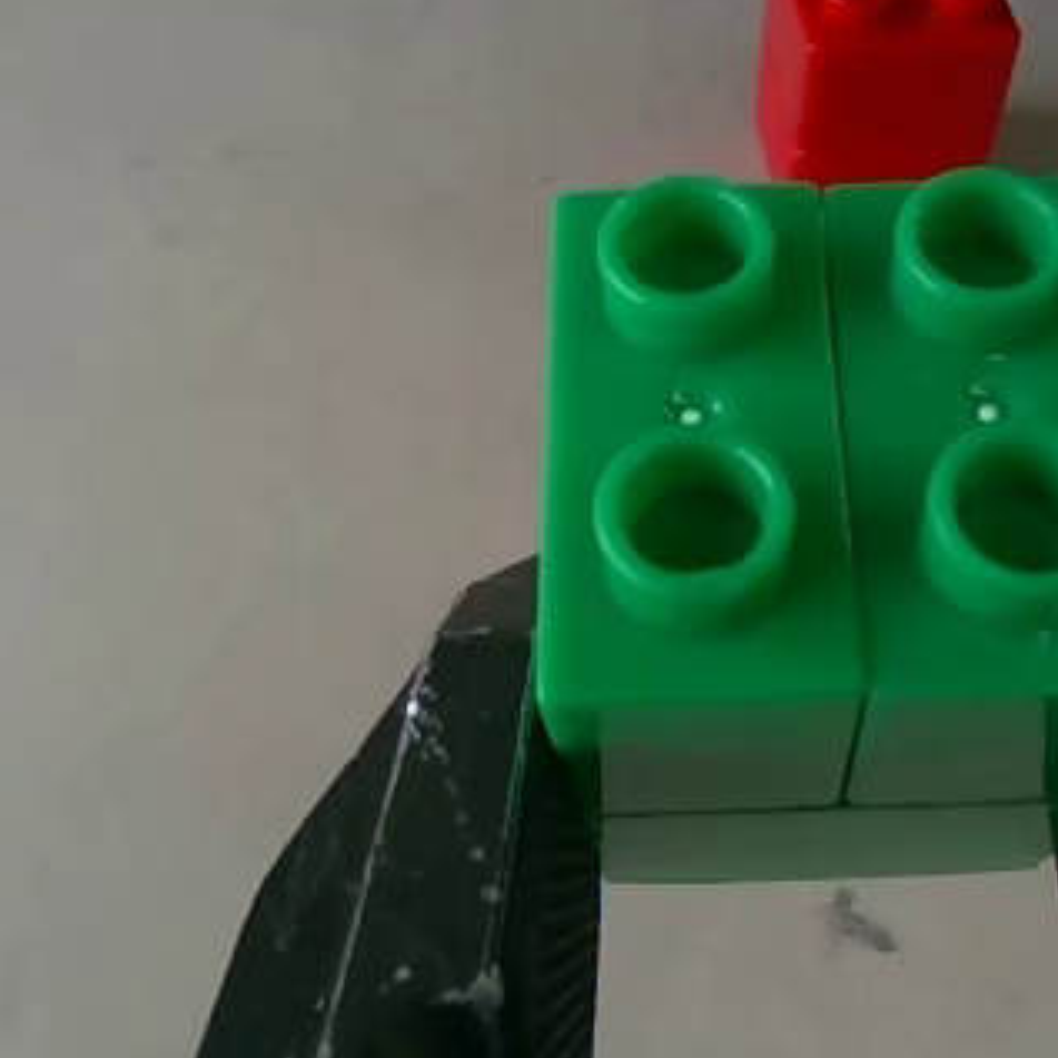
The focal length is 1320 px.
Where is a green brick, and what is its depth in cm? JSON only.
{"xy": [695, 615], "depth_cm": 6.8}
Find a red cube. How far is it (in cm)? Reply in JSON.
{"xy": [886, 61], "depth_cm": 18.1}
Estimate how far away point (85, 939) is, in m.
0.142
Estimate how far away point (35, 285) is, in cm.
19.8
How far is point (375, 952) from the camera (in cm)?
6.0
